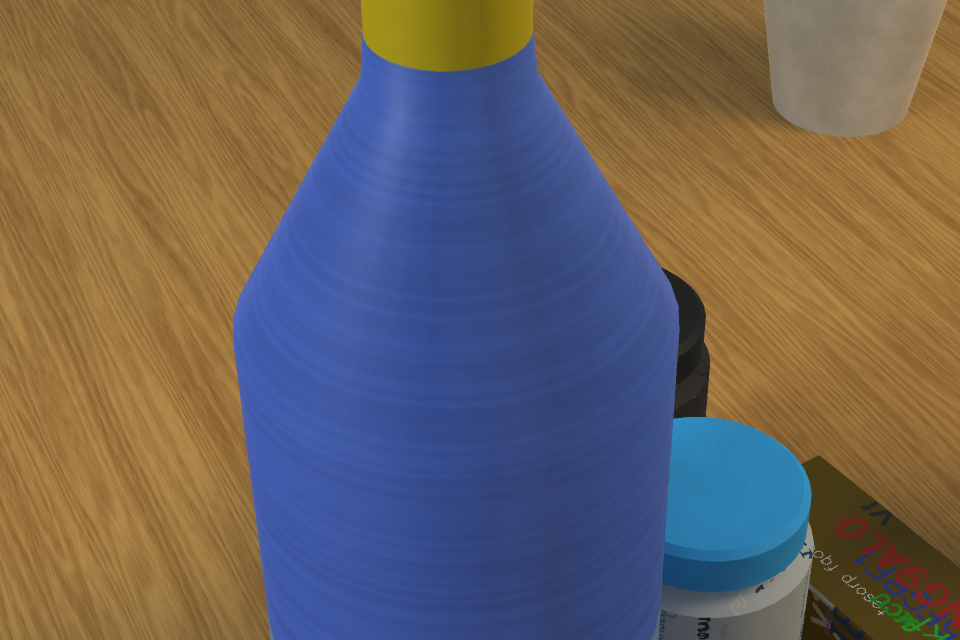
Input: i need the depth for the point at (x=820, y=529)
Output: 574 mm
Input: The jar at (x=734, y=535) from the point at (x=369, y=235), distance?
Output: 175 mm
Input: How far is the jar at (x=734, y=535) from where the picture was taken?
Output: 447 mm
